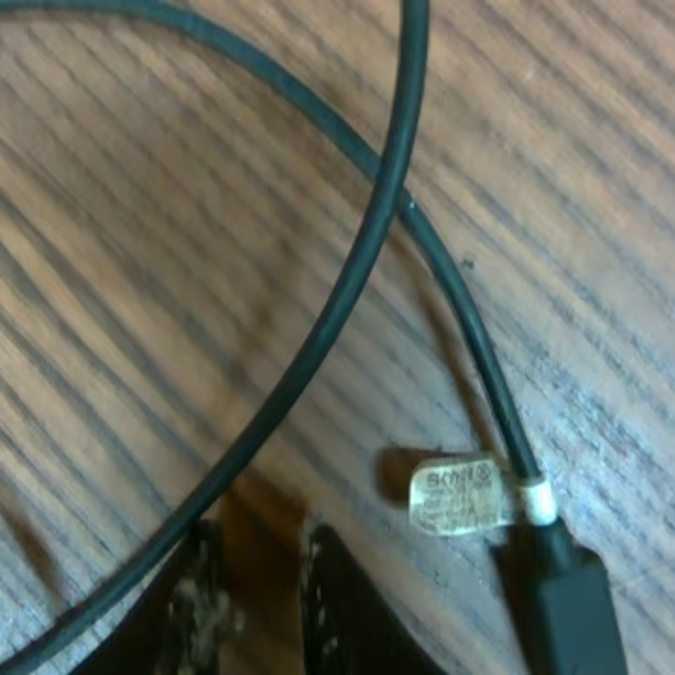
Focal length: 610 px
Input: As seen in the frame, on which horizontal side of the black plug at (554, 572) are the fingertips?
Output: Left.
Input: Tell me: right or left, which way does the white label tag have to move to be centred across the width of the photo?
Output: Left.
